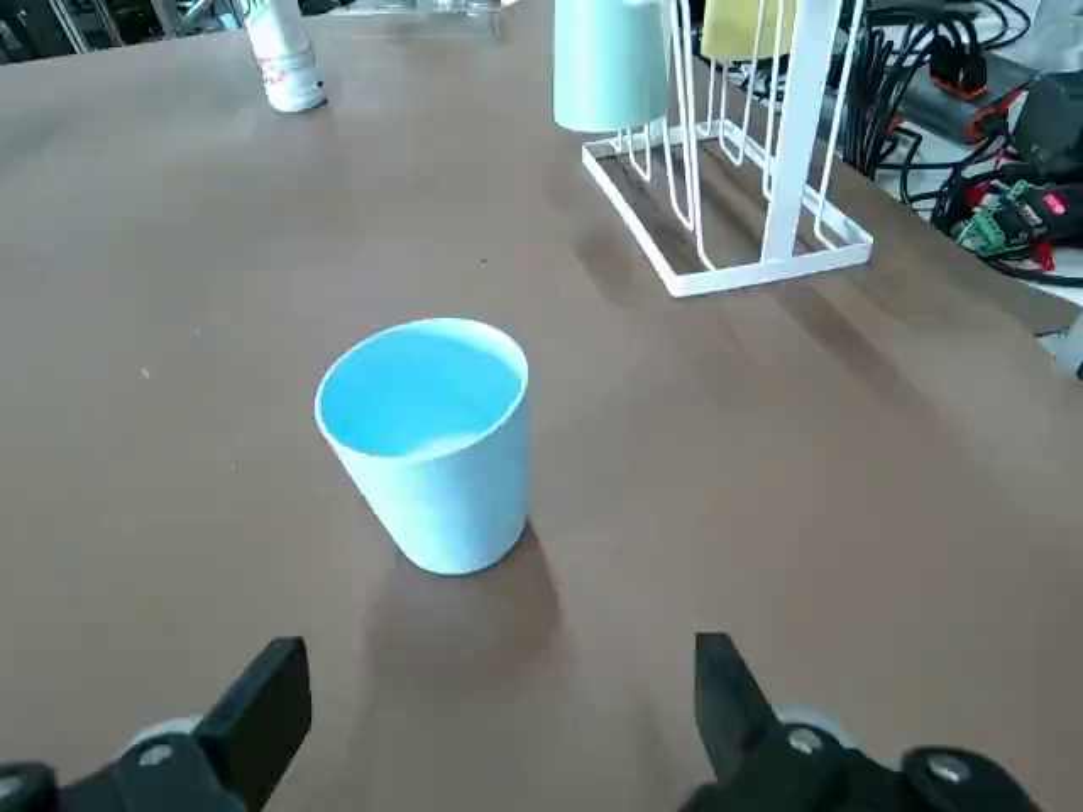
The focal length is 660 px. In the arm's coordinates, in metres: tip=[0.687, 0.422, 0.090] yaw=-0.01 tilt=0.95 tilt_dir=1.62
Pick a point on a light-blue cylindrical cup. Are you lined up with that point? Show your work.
Light-blue cylindrical cup: pixel (423, 405)
Going straight down, the gripper lands at: (541, 769)
Gap right in the picture ≈ -0.047 m
Gap up in the picture ≈ 0.137 m
Picture right, in the arm's axes = (cos(yaw), sin(yaw)) = (cos(-0.01), sin(-0.01)) = (1.000, -0.010)
Picture up, in the arm's axes = (-sin(yaw), cos(yaw)) = (0.010, 1.000)
Move = gap right × picture right + gap up × picture up = -0.047 × (1.000, -0.010) + 0.137 × (0.010, 1.000) = (-0.046, 0.137) m
Goal = tip + move = (0.687, 0.422) + (-0.046, 0.137) = (0.641, 0.559) m
Distance to move = √((-0.046)² + 0.137²) = 0.145 m
Lined up (within 0.02 m)? 0.145 ≥ 0.02, so no
